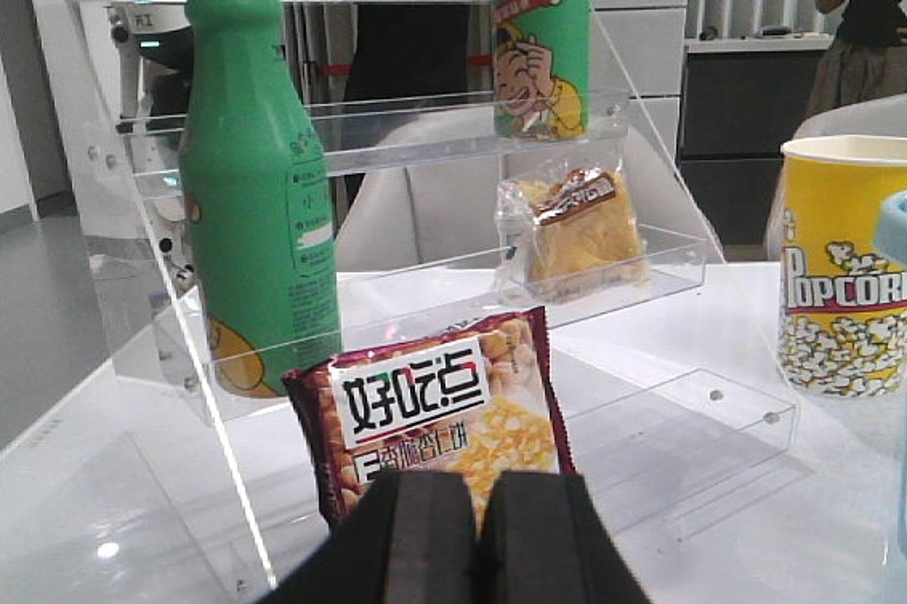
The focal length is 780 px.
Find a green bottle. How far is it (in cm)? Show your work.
Location: (250, 156)
Endpoints: (186, 205), (327, 184)
Size in pixels = sqrt((327 - 186)^2 + (205 - 184)^2) = 143 px
Actual size ≈ 6.3 cm
Depth = focal length * actual size / size in pixels = 780 * 6.3 / 143 = 34.4 cm
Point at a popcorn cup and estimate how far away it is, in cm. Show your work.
Location: (845, 297)
Endpoints: (872, 395), (876, 137)
Size in pixels = sqrt((876 - 872)^2 + (395 - 137)^2) = 258 px
Actual size ≈ 19.1 cm
Depth = focal length * actual size / size in pixels = 780 * 19.1 / 258 = 57.7 cm
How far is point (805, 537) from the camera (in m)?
0.43
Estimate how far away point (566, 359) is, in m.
0.68
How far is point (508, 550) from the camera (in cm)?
9.2
